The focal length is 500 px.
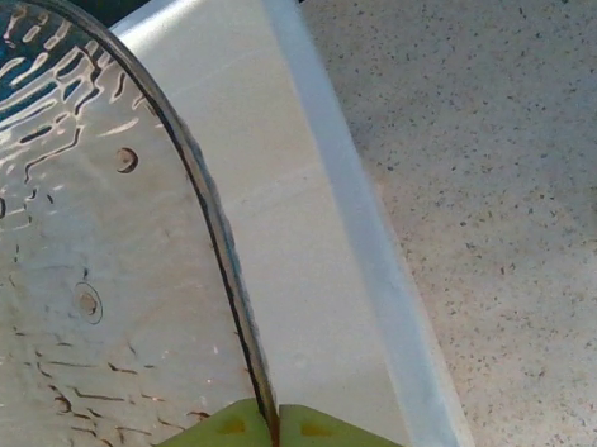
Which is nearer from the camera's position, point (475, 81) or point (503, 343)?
point (503, 343)

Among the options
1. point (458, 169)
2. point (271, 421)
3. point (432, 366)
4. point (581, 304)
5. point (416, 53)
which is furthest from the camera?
point (416, 53)

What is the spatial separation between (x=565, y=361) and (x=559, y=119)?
0.150 metres

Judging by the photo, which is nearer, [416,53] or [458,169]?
[458,169]

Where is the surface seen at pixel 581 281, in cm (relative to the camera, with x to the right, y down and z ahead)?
(16.4, 3.4, 29.5)

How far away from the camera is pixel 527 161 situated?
12.81 inches

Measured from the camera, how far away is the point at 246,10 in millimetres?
227

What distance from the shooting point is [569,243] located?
0.993 feet

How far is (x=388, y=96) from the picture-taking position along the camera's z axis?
0.380 meters

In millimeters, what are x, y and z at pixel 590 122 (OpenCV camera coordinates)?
(179, -62, 316)

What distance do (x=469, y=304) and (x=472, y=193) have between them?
7.4cm

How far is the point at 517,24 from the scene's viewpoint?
35.2 centimetres

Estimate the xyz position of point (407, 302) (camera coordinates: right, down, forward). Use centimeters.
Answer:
(3.5, 2.6, 16.3)

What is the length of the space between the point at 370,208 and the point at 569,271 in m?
0.186

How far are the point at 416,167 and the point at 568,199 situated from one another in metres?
0.097

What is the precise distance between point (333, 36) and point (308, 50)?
0.226m

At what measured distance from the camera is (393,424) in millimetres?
315

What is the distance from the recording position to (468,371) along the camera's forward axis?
1.005ft

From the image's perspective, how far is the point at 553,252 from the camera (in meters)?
0.305

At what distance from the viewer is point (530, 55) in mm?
343

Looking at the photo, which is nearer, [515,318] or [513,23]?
[515,318]

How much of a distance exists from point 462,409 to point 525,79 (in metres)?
0.219

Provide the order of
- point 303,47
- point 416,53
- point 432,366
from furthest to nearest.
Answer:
point 416,53 → point 303,47 → point 432,366
